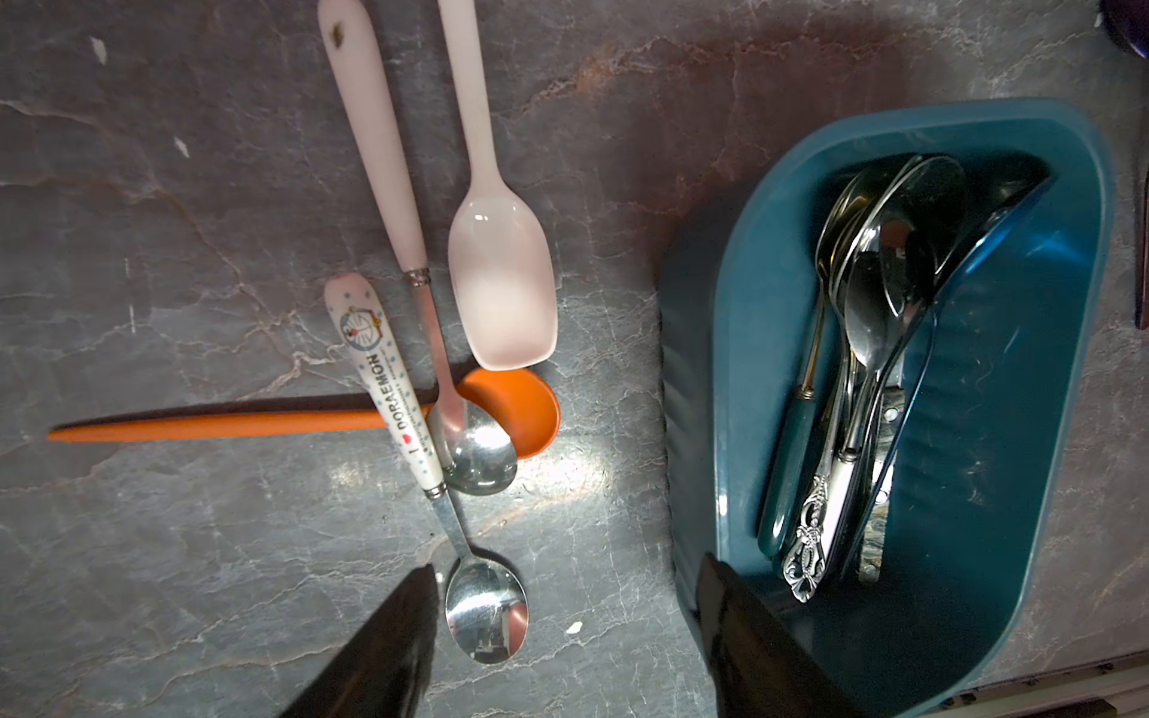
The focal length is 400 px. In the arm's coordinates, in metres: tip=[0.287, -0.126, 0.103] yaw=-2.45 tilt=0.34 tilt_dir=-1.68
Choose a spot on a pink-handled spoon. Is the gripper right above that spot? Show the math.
Pink-handled spoon: pixel (483, 456)
Where the gripper would land: (524, 441)
Gap right in the picture ~ -0.017 m
Gap up in the picture ~ -0.004 m
Picture right, in the arm's axes = (cos(yaw), sin(yaw)) = (cos(-2.45), sin(-2.45)) = (-0.770, -0.638)
Picture up, in the arm's axes = (-sin(yaw), cos(yaw)) = (0.638, -0.770)
Move = gap right * picture right + gap up * picture up = -0.017 * (-0.770, -0.638) + (-0.004) * (0.638, -0.770) = (0.011, 0.014) m
Target = tip + move = (0.287, -0.126) + (0.011, 0.014) = (0.298, -0.112) m
Length of the move = sqrt(0.011**2 + 0.014**2) = 0.018 m
Lined up (within 0.02 m)? 0.018 < 0.02, so yes
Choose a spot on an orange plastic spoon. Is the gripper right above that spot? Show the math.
Orange plastic spoon: pixel (248, 421)
Where the gripper would land: (524, 441)
Gap right in the picture ~ -0.100 m
Gap up in the picture ~ 0.015 m
Picture right, in the arm's axes = (cos(yaw), sin(yaw)) = (cos(-2.45), sin(-2.45)) = (-0.770, -0.638)
Picture up, in the arm's axes = (-sin(yaw), cos(yaw)) = (0.638, -0.770)
Move = gap right * picture right + gap up * picture up = -0.100 * (-0.770, -0.638) + 0.015 * (0.638, -0.770) = (0.087, 0.052) m
Target = tip + move = (0.287, -0.126) + (0.087, 0.052) = (0.374, -0.074) m
Length of the move = sqrt(0.087**2 + 0.052**2) = 0.101 m
Lined up (within 0.02 m)? 0.101 >= 0.02, so no
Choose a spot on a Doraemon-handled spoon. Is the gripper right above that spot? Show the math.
Doraemon-handled spoon: pixel (389, 379)
Where the gripper would land: (524, 441)
Gap right in the picture ~ -0.047 m
Gap up in the picture ~ 0.031 m
Picture right, in the arm's axes = (cos(yaw), sin(yaw)) = (cos(-2.45), sin(-2.45)) = (-0.770, -0.638)
Picture up, in the arm's axes = (-sin(yaw), cos(yaw)) = (0.638, -0.770)
Move = gap right * picture right + gap up * picture up = -0.047 * (-0.770, -0.638) + 0.031 * (0.638, -0.770) = (0.056, 0.006) m
Target = tip + move = (0.287, -0.126) + (0.056, 0.006) = (0.343, -0.120) m
Length of the move = sqrt(0.056**2 + 0.006**2) = 0.056 m
Lined up (within 0.02 m)? 0.056 >= 0.02, so no
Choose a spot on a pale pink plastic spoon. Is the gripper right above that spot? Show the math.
Pale pink plastic spoon: pixel (502, 293)
Where the gripper would land: (524, 441)
Gap right in the picture ~ -0.007 m
Gap up in the picture ~ 0.058 m
Picture right, in the arm's axes = (cos(yaw), sin(yaw)) = (cos(-2.45), sin(-2.45)) = (-0.770, -0.638)
Picture up, in the arm's axes = (-sin(yaw), cos(yaw)) = (0.638, -0.770)
Move = gap right * picture right + gap up * picture up = -0.007 * (-0.770, -0.638) + 0.058 * (0.638, -0.770) = (0.042, -0.040) m
Target = tip + move = (0.287, -0.126) + (0.042, -0.040) = (0.329, -0.166) m
Length of the move = sqrt(0.042**2 + (-0.040)**2) = 0.058 m
Lined up (within 0.02 m)? 0.058 >= 0.02, so no
